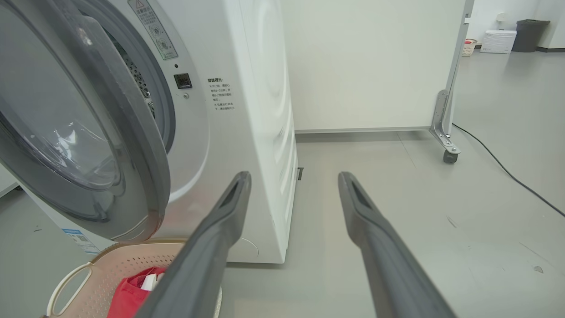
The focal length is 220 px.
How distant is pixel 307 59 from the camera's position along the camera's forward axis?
0.816m

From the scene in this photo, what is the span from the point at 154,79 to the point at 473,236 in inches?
30.48

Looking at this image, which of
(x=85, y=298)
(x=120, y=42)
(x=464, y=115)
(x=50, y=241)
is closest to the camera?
(x=120, y=42)

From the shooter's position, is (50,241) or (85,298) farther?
(50,241)

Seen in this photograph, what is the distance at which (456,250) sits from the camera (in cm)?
51.4

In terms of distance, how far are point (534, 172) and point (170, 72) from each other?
1100mm

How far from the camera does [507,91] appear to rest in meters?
1.333

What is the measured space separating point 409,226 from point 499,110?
3.392 feet

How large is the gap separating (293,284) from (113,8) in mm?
571

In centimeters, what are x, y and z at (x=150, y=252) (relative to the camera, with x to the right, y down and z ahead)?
(-29.4, 20.7, 47.9)

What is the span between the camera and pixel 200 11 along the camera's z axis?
0.859 ft

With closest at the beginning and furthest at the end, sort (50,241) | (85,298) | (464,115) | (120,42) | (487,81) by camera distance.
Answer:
(120,42)
(85,298)
(50,241)
(464,115)
(487,81)

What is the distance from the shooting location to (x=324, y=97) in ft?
2.893

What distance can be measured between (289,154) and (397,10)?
559 millimetres

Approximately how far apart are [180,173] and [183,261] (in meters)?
0.385

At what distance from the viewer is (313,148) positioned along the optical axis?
996 millimetres

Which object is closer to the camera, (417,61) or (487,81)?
(417,61)

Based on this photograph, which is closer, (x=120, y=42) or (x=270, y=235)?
(x=120, y=42)

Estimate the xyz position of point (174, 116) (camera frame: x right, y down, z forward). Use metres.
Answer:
(-0.170, -0.067, 0.357)

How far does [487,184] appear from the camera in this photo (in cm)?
68.8

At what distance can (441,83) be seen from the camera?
79.2cm

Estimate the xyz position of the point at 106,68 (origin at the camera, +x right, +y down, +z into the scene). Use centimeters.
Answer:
(-14.4, -7.4, 18.3)

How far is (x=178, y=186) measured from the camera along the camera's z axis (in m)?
0.427
